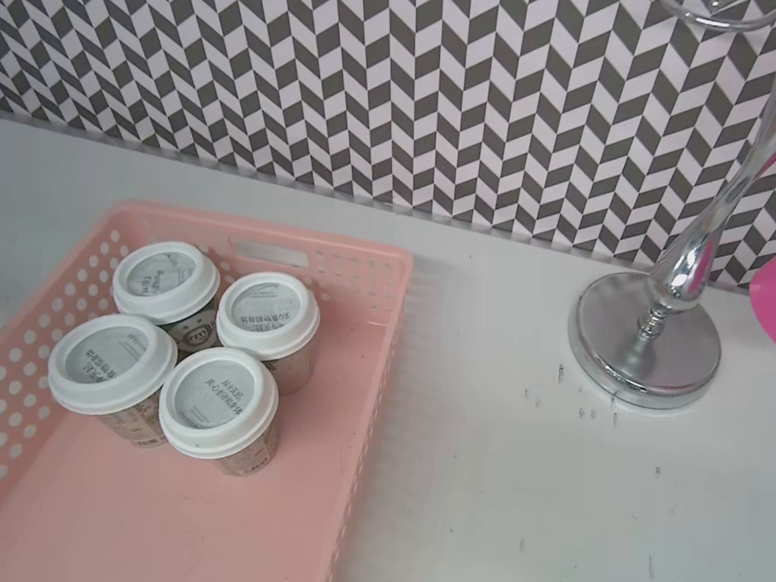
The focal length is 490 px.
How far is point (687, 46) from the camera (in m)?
0.413
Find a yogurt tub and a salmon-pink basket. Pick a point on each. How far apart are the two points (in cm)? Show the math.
Yogurt tub: pixel (107, 367), depth ≈ 33.4 cm
Salmon-pink basket: pixel (29, 551), depth ≈ 32.6 cm
Offset in the image plane ≈ 12.2 cm
Depth offset = 33.4 − 32.6 = 0.8 cm
Straight-line distance = √(offset in the image plane² + depth offset²) = √(12.2² + 0.8²) = 12.2 cm
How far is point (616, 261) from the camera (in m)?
0.573
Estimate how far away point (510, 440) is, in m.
0.423
